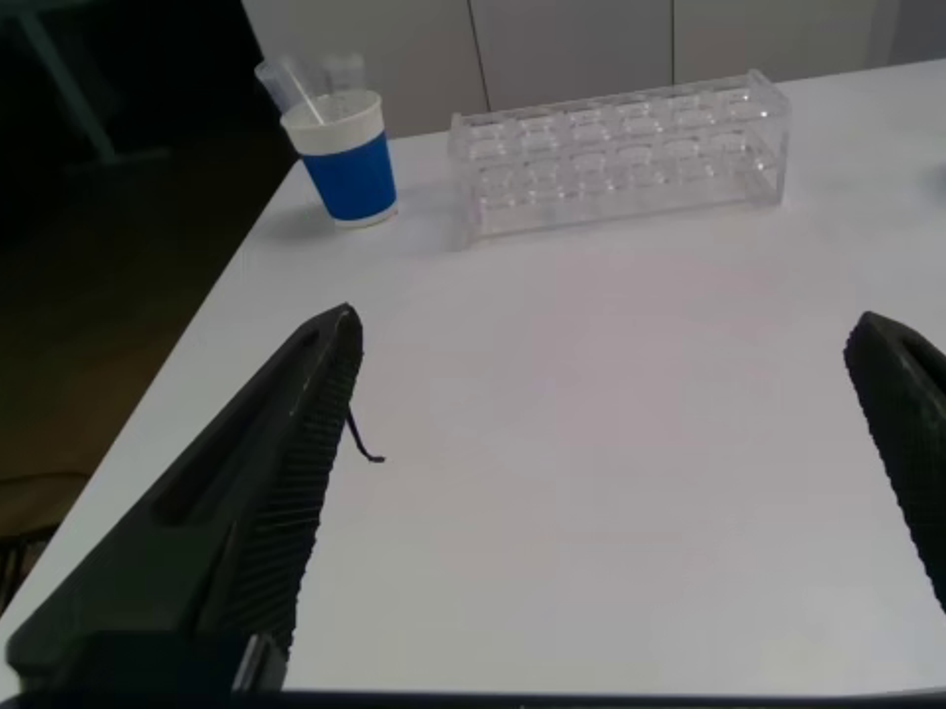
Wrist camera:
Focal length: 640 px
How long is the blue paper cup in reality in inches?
close to 4.0 in
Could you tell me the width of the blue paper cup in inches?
I'd estimate 2.5 in.
